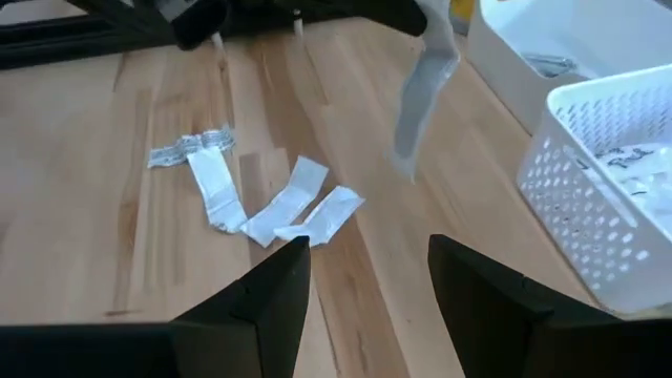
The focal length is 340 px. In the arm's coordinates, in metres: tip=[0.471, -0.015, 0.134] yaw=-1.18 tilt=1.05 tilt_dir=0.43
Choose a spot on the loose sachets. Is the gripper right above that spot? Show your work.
Loose sachets: pixel (286, 203)
Going straight down, the gripper lands at: (372, 356)
Gap right in the picture ≈ -0.066 m
Gap up in the picture ≈ 0.117 m
Picture right, in the arm's axes = (cos(yaw), sin(yaw)) = (cos(-1.18), sin(-1.18)) = (0.381, -0.925)
Picture up, in the arm's axes = (-sin(yaw), cos(yaw)) = (0.925, 0.381)
Move = gap right × picture right + gap up × picture up = -0.066 × (0.381, -0.925) + 0.117 × (0.925, 0.381) = (0.083, 0.106) m
Goal = tip + move = (0.471, -0.015) + (0.083, 0.106) = (0.554, 0.091) m
Length of the move = √(0.083² + 0.106²) = 0.135 m
Lined up (within 0.02 m)? 0.135 ≥ 0.02, so no
